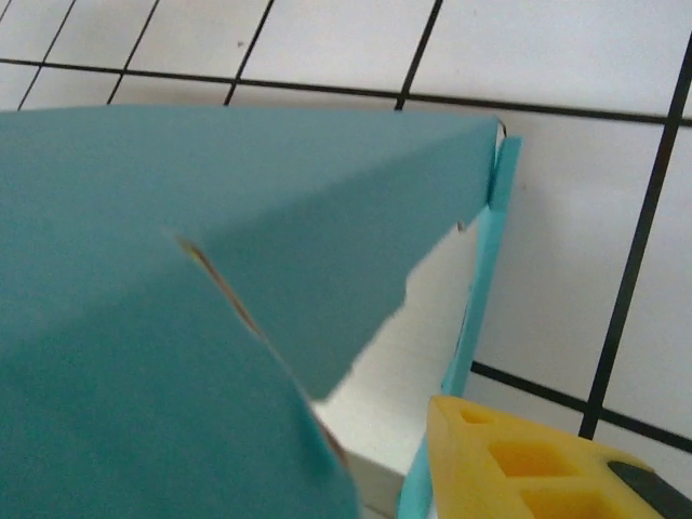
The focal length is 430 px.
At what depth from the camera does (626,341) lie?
131 millimetres

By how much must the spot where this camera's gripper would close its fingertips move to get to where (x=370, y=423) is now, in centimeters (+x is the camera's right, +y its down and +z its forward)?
(0.7, 2.3, 6.2)

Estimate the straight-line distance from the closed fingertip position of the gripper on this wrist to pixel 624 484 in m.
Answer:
0.05

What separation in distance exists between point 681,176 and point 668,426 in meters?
0.08

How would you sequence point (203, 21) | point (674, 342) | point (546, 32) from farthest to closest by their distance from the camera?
point (203, 21)
point (546, 32)
point (674, 342)

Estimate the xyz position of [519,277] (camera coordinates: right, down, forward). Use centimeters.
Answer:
(6.1, 0.5, 14.8)

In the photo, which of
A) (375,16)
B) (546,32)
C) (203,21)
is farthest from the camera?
(203,21)

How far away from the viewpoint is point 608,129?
0.493ft

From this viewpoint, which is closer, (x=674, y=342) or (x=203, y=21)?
(x=674, y=342)

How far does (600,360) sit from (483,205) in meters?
0.06

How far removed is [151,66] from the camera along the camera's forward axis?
26.6 cm

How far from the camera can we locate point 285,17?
9.08 inches

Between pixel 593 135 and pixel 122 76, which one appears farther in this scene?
pixel 122 76

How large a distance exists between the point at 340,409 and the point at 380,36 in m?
0.17

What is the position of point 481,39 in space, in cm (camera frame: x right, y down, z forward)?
(5.8, -9.5, 18.0)

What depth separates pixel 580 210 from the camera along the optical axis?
146 millimetres

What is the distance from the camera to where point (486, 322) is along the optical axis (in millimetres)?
148

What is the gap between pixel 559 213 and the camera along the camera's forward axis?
0.488 feet

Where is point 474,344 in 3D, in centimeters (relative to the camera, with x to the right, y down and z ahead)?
(4.3, 2.7, 14.3)

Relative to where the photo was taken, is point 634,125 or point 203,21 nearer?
point 634,125

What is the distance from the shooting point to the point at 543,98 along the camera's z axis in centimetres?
16.2

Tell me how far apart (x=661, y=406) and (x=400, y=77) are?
15.7cm

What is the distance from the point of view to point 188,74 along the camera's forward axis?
250 millimetres

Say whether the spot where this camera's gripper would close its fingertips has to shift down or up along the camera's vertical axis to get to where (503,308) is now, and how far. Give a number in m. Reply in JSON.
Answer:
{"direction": "up", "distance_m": 0.019}

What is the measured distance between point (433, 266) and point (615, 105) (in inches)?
3.41

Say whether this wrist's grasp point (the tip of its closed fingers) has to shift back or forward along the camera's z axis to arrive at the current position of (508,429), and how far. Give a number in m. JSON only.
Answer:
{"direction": "back", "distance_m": 0.020}

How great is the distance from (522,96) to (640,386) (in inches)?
4.37
